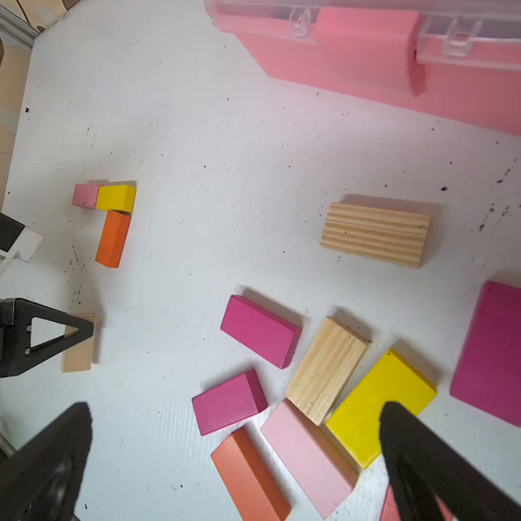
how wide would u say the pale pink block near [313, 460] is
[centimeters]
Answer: Approximately 3.2 cm.
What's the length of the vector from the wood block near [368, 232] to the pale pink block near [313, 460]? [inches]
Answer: Looks like 5.5 in.
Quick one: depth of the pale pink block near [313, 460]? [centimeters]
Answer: 18.6 cm.
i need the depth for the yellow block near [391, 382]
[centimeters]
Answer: That's 16.9 cm.
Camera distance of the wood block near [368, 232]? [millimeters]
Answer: The depth is 188 mm.
